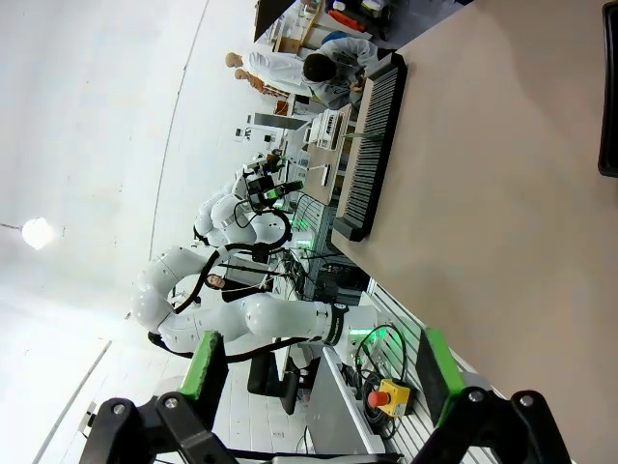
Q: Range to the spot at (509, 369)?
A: ~13.4 in
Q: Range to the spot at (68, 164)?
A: ~175.1 in
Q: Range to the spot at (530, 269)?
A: ~13.5 in
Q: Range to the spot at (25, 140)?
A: ~161.7 in
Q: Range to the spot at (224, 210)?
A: ~42.2 in
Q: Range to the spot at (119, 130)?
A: ~180.2 in
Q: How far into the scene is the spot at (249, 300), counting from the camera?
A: ~37.9 in
